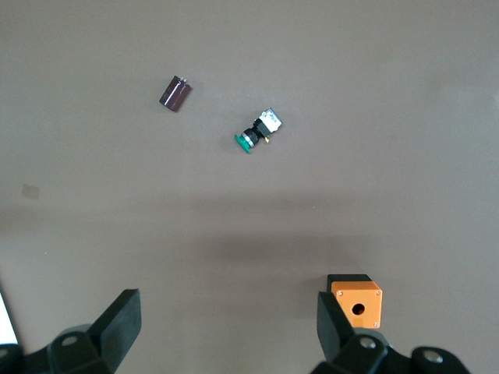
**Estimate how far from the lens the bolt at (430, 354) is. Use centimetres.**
It's 9.6 cm away.

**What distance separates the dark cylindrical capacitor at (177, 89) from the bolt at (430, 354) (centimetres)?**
My estimate is 48.7 cm.

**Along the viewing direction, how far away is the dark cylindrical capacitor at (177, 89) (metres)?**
The camera is 0.494 m from the dark cylindrical capacitor at (177, 89).

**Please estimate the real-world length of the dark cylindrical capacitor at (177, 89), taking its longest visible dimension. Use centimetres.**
I'd guess 5.4 cm.

